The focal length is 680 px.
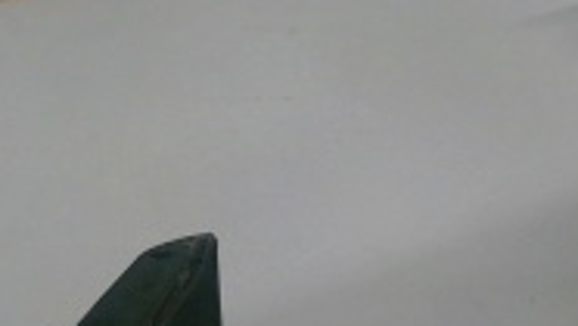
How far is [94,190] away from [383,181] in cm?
11.4

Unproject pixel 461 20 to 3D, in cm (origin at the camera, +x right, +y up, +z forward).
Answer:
(9.8, 8.0, 38.6)

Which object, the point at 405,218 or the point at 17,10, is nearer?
the point at 405,218

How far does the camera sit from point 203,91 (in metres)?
0.33

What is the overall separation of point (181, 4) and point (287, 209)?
0.654 feet

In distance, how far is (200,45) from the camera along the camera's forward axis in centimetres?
37.3

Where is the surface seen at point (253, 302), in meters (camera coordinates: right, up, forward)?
(-0.012, -0.046, 0.222)

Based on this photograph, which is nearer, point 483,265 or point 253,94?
point 483,265

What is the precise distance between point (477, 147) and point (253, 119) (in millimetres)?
100

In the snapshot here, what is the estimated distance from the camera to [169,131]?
0.31m

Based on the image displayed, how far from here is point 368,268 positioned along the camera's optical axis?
0.759ft

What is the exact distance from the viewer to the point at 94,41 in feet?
1.24

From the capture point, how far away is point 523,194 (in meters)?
0.26

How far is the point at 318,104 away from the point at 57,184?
11.9cm

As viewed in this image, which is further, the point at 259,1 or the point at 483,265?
the point at 259,1

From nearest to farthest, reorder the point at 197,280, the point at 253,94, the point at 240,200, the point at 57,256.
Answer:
the point at 197,280
the point at 57,256
the point at 240,200
the point at 253,94

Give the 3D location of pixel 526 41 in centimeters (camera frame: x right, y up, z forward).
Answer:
(12.8, 6.5, 36.3)

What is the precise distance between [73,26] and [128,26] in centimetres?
3.1

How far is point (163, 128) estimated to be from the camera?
0.31 m

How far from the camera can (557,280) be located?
0.22 metres

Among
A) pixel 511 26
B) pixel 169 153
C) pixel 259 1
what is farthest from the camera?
pixel 259 1

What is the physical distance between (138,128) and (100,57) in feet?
0.24

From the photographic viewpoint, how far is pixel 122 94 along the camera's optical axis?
0.33 m
